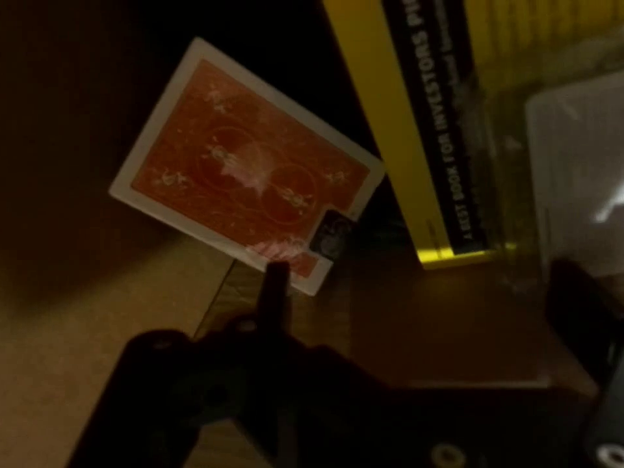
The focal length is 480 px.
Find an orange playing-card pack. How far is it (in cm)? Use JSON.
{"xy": [244, 163], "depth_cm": 18.5}
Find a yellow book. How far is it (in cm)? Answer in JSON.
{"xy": [413, 163], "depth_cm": 15.3}
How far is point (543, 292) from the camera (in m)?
0.170
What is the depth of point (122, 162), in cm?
19.3
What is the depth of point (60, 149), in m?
0.170
